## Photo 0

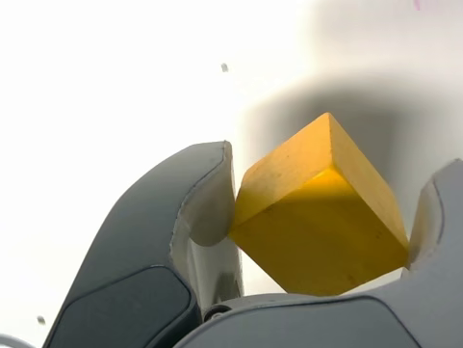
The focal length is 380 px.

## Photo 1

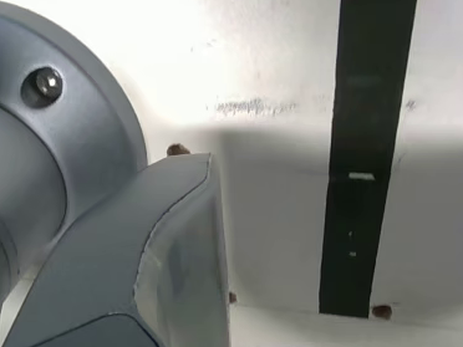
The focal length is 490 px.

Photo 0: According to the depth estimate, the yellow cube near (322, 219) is 11 centimeters from the camera.
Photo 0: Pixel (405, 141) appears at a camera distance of 23 centimeters.
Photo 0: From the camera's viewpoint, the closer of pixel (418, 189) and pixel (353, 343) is pixel (353, 343).
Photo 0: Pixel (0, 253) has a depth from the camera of 33 centimeters.
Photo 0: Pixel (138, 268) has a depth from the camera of 7 centimeters.
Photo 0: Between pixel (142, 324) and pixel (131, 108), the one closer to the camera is pixel (142, 324).
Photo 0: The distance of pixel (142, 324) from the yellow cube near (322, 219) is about 6 centimeters.
